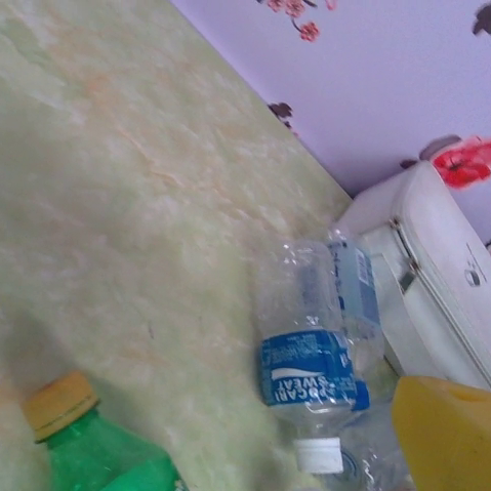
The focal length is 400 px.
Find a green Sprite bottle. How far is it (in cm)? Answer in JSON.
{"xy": [96, 455], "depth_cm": 16.9}
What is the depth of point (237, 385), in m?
0.292
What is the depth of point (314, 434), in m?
0.268
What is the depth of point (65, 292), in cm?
23.8
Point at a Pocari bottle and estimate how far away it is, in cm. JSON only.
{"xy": [308, 382], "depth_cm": 26.4}
